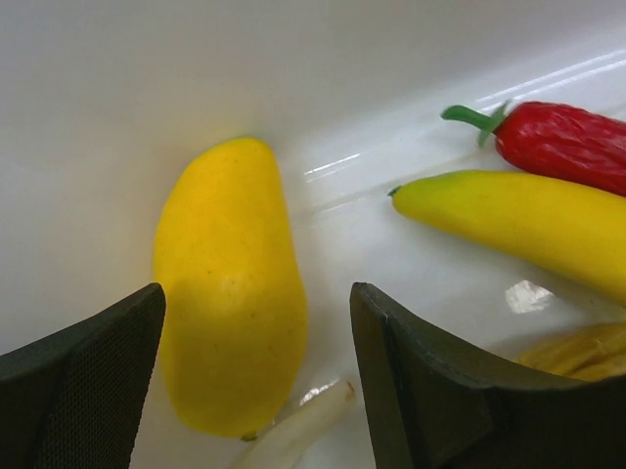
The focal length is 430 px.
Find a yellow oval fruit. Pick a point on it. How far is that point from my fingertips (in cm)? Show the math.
Where the fingertips would meet: at (256, 292), depth ≈ 14.9 cm
Yellow oval fruit: at (235, 334), depth ≈ 15.3 cm
Ahead = object depth - fingertip depth = 15.3 - 14.9 = 0.4 cm
Right of the fingertips ≈ -0.8 cm
Down from the fingertips ≈ 1.6 cm
Total distance = √(ahead² + right² + down²) = √(0.4² + (-0.8)² + 1.6²) = 1.8 cm
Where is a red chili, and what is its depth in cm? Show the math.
Pixel: (559, 142)
Edge pixels: (561, 178), (582, 109)
Span in pixels = √((582 - 561)² + (178 - 109)²) = 72 px
Physical span ≈ 2.5 cm
Distance = focal length × physical span / span in pixels = 430 × 2.5 / 72 = 14.9 cm
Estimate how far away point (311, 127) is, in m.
0.18
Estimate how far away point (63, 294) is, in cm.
13.9
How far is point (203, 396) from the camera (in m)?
0.15
